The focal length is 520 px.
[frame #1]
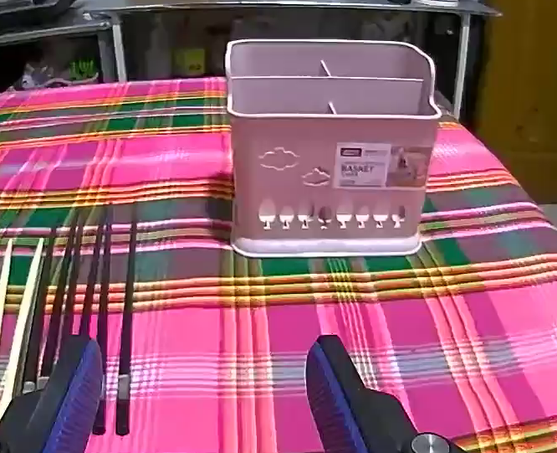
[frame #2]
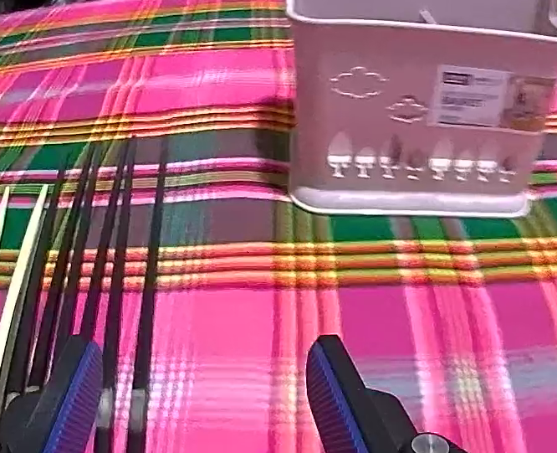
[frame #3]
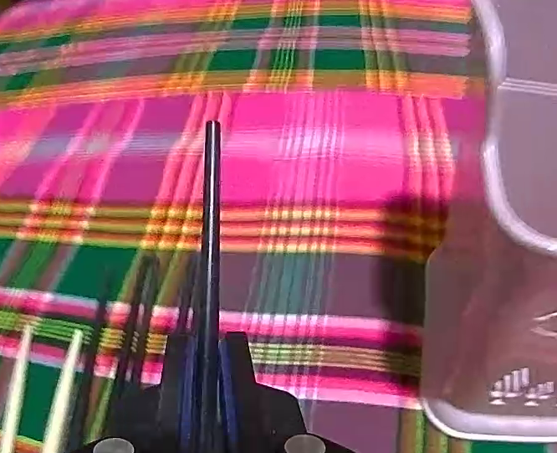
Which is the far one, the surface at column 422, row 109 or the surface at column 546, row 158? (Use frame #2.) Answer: the surface at column 546, row 158
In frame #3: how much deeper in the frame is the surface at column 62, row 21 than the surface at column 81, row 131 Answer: approximately 15.4 centimetres
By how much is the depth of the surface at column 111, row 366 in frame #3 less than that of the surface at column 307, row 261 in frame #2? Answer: 4.4 centimetres
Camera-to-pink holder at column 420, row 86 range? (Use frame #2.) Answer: approximately 24.0 centimetres
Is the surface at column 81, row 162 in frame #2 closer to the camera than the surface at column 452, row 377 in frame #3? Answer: no
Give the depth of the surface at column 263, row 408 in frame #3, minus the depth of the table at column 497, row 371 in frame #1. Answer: -20.0 centimetres
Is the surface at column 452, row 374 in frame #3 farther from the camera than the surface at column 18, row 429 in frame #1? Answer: yes
